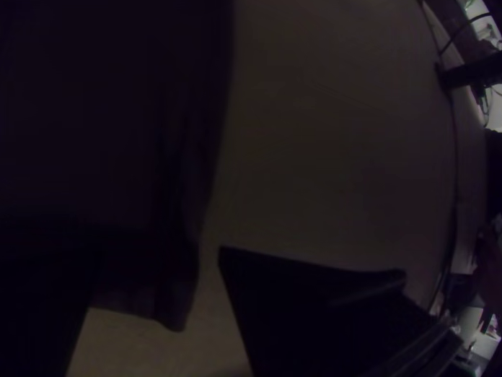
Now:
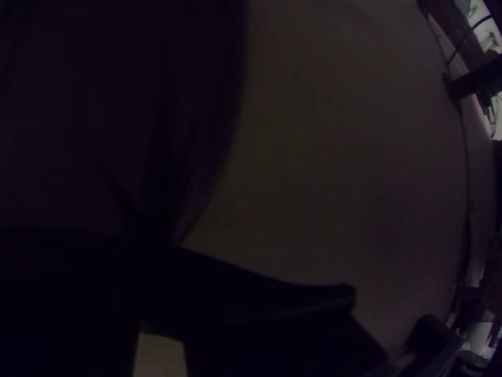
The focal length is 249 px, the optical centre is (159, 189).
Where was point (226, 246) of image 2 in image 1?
[219, 231]
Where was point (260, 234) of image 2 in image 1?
[248, 220]
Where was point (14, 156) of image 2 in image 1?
[39, 162]
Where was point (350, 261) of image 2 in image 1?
[331, 244]
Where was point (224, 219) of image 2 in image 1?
[218, 209]
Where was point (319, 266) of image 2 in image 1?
[302, 248]
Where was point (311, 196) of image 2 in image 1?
[293, 187]
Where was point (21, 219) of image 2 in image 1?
[49, 214]
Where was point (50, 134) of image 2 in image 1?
[71, 143]
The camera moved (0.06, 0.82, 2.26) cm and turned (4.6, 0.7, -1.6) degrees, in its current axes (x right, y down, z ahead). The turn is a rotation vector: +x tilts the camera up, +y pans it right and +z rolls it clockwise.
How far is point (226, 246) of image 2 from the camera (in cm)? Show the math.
In image 1: (219, 231)
Lens distortion: small
Without the rotation = (219, 231) rotated by (-4.6, -0.7, 1.6) degrees = (215, 253)
Parallax in x = 215 − 226 = -11 px
Pixels from centre = 215 − 159 = 56 px
Depth = (focal length × move right − pixels from centre × move ahead) / parallax = (249 × 0.06 − 56 × 2.26) / (-11) = (14.94 − 126.56) / (-11) = -111.62 / (-11) = 10.1 cm
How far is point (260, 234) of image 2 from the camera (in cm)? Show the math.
In image 1: (248, 220)
Lens distortion: too large to triangulate
Depth by eye ≈ 10.5 cm
